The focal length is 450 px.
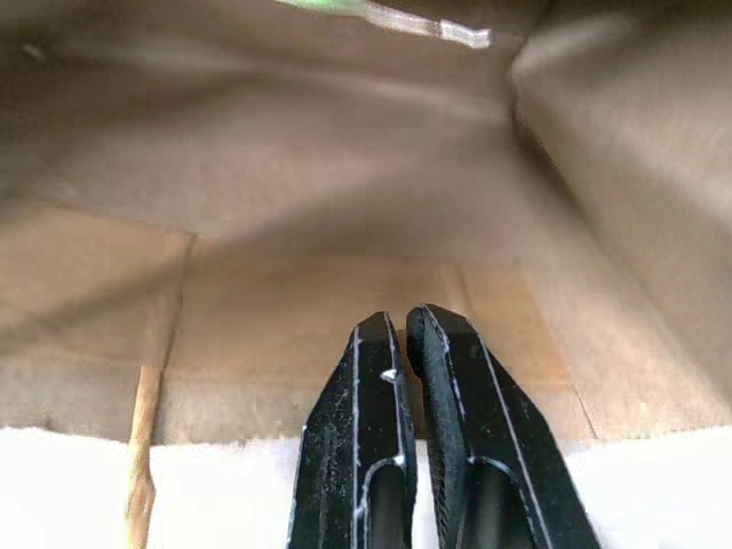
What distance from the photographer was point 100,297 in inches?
4.25

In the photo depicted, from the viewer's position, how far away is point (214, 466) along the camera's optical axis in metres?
0.09

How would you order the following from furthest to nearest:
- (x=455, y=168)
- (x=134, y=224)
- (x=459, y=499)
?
(x=455, y=168)
(x=134, y=224)
(x=459, y=499)

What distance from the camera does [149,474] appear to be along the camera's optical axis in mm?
88

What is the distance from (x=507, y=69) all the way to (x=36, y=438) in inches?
8.09

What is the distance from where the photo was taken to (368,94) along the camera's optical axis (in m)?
0.19

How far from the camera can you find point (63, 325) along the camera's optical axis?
0.10m

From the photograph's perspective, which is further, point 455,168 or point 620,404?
point 455,168

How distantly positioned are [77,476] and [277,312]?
0.174 feet

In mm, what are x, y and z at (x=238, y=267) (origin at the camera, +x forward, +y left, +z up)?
(124, 34, 2)

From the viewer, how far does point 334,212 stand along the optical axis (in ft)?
0.48

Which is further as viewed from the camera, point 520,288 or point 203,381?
point 520,288

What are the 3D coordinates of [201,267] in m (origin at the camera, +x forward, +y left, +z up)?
(0.122, 0.043, 0.002)

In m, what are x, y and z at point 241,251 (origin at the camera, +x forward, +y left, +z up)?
(0.129, 0.034, 0.007)

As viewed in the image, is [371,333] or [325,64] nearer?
[371,333]

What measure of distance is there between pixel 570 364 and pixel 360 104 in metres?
0.13

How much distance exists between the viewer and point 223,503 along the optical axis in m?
0.09

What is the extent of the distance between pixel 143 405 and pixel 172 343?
0.050ft

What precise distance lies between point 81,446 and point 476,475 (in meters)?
0.08

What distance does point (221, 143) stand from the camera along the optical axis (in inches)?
6.13

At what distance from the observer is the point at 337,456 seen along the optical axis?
63 millimetres

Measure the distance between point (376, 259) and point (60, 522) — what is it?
0.10 m

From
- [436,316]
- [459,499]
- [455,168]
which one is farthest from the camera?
[455,168]
